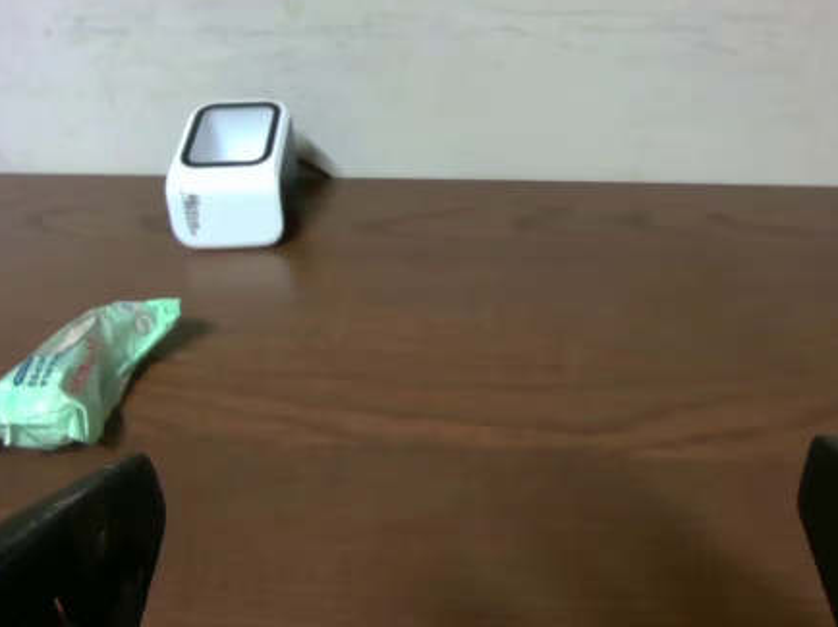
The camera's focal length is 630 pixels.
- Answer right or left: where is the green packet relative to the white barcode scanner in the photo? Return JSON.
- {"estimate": "left"}
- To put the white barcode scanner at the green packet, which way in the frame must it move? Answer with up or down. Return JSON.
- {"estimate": "down"}
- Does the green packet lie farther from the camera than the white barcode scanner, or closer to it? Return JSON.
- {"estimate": "closer"}
